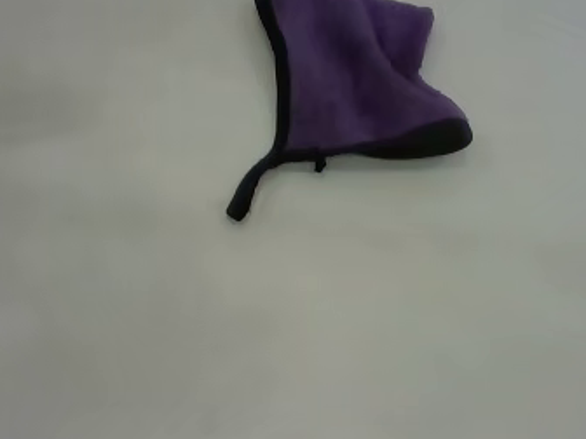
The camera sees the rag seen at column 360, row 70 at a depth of 0.584 meters.
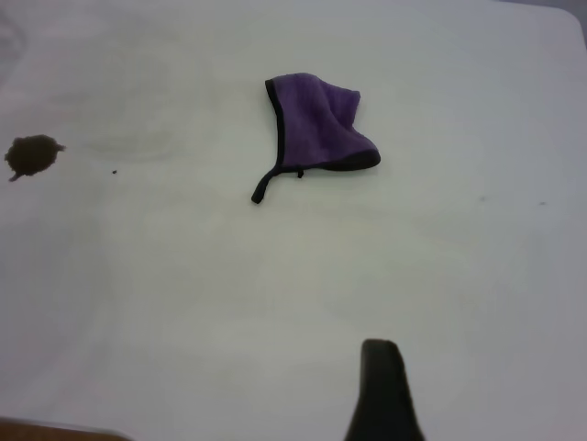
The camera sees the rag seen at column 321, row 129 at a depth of 0.579 meters.
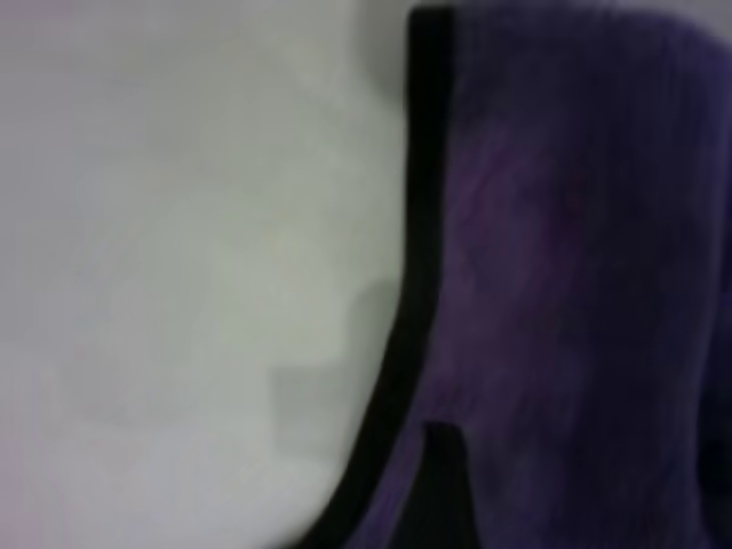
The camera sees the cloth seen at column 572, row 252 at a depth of 0.143 meters.
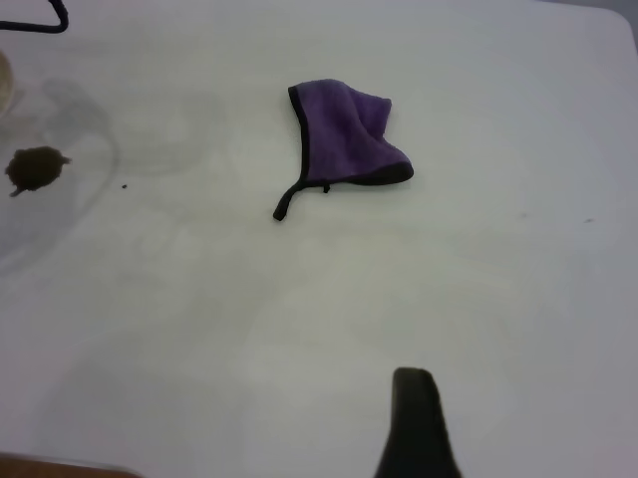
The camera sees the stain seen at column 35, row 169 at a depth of 0.571 meters.
